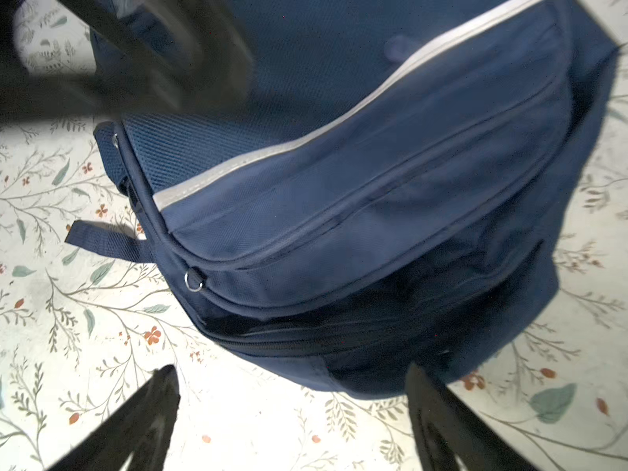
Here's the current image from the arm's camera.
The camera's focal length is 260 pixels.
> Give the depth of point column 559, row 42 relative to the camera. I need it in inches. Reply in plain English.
The z-distance from the camera to point column 559, row 42 is 5.6 in.
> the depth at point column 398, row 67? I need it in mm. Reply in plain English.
From the lens, point column 398, row 67 is about 137 mm away.
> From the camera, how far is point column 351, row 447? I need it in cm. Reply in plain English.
In this image, the depth of point column 351, row 447 is roughly 19.4 cm.
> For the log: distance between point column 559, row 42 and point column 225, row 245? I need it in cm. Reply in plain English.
The segment joining point column 559, row 42 and point column 225, row 245 has a length of 19.7 cm.
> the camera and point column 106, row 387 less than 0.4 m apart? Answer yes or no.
yes
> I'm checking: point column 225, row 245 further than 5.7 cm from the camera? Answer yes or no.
yes
